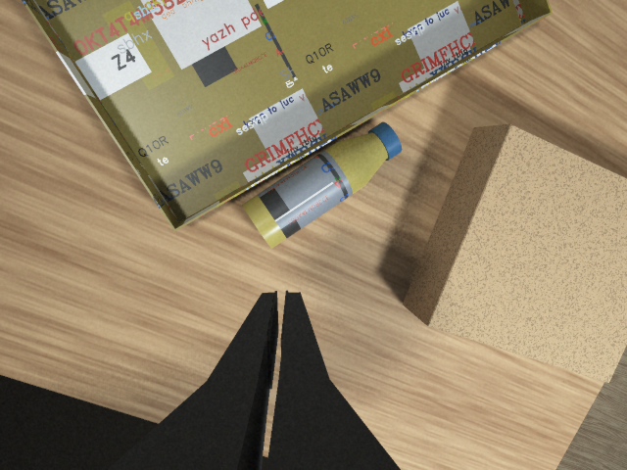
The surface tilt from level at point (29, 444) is 90°.
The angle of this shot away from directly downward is 15°.
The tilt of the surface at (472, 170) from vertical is 0°.
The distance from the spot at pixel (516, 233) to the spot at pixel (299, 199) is 0.188 meters.
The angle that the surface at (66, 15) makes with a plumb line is 90°.
